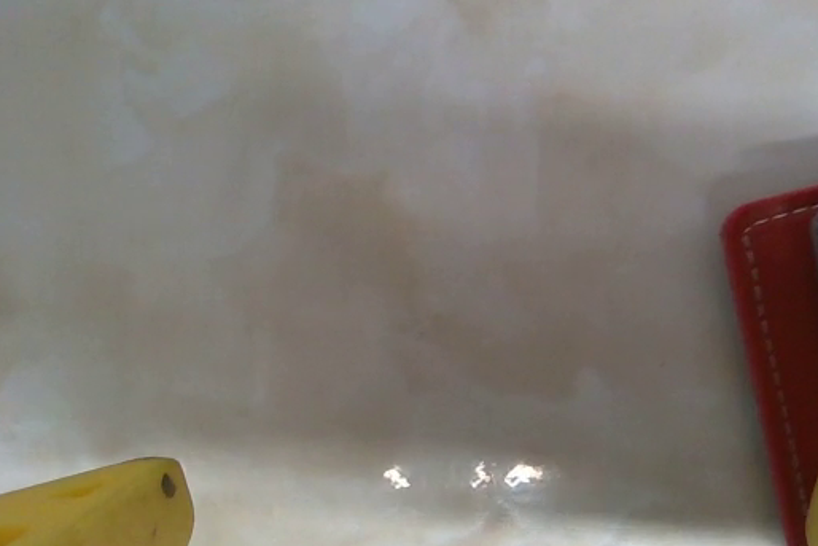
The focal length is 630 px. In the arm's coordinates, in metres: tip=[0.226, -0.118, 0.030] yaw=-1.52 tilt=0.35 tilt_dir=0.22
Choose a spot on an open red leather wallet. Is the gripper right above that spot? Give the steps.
Open red leather wallet: pixel (775, 341)
Spot straight below the gripper: (505, 441)
Offset right in the image: about 0.046 m
Offset up in the image: about 0.020 m
Image right, in the arm's axes = (cos(yaw), sin(yaw)) = (cos(-1.52), sin(-1.52)) = (0.051, -0.999)
Image up, in the arm's axes = (-sin(yaw), cos(yaw)) = (0.999, 0.051)
Move = offset right * image right + offset up * image up = 0.046 * (0.051, -0.999) + 0.020 * (0.999, 0.051) = (0.022, -0.045) m
Goal = tip + move = (0.226, -0.118) + (0.022, -0.045) = (0.248, -0.163) m
Length of the move = sqrt(0.022^2 + (-0.045)^2) = 0.050 m
Lined up (within 0.02 m)? 0.050 >= 0.02, so no
